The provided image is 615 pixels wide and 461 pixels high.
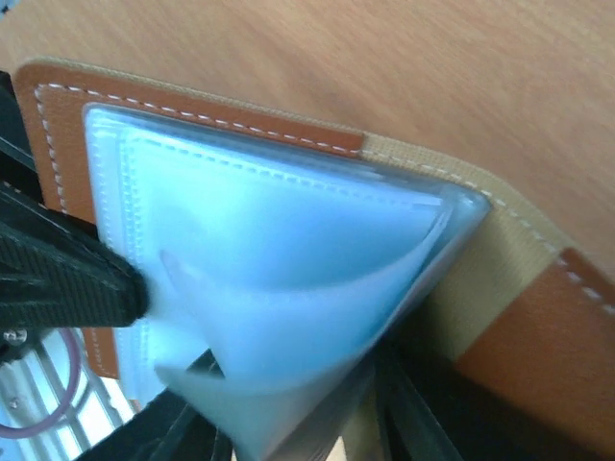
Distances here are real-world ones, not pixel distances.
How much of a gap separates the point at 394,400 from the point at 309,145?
0.052 meters

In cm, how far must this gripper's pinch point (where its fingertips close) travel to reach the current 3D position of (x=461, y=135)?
20.5

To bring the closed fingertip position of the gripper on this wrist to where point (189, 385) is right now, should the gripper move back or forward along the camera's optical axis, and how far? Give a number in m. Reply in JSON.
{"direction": "back", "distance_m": 0.027}

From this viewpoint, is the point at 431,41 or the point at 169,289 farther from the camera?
the point at 431,41

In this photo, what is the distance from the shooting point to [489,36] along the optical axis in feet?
0.844

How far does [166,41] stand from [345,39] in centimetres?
16.1

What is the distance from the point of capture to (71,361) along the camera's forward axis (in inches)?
10.72

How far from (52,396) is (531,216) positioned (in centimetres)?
33.4

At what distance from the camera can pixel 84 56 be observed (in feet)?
1.158

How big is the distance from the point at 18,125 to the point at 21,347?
282 millimetres

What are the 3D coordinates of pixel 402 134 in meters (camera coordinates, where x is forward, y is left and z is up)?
(0.257, -0.066, 0.063)

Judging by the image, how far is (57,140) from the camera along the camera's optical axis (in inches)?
2.53

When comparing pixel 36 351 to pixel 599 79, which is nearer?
pixel 599 79

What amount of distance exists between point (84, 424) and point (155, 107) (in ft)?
0.959

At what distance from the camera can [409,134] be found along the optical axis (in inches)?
10.06

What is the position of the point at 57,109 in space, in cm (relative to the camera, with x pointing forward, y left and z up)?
(6.1, 4.0, 1.9)

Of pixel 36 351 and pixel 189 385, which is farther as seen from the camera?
pixel 36 351

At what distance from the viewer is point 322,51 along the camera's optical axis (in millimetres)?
288

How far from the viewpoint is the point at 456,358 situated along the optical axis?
0.261 ft

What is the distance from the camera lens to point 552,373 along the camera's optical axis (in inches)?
2.52

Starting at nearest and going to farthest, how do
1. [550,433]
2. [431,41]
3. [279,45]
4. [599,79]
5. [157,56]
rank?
1. [550,433]
2. [599,79]
3. [431,41]
4. [279,45]
5. [157,56]

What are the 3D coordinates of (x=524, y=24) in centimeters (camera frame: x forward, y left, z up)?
(25.3, -14.8, 13.8)

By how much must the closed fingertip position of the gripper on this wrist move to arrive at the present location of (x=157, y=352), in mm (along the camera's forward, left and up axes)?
(1, 39, 2)

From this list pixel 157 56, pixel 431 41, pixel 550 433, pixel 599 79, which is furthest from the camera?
pixel 157 56

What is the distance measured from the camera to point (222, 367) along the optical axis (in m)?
0.074

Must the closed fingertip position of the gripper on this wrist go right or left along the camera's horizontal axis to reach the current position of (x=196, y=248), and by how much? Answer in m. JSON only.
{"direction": "left", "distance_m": 0.020}

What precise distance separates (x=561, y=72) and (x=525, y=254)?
0.244m
